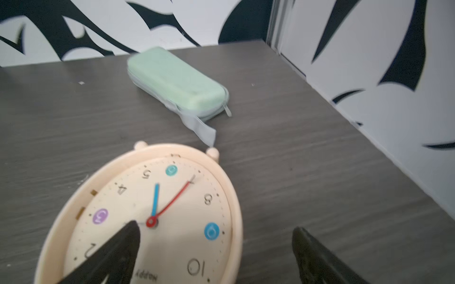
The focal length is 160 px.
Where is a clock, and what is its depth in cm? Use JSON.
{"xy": [172, 196], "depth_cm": 12.9}
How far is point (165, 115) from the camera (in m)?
0.234
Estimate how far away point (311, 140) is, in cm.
20.8
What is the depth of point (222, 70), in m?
0.331
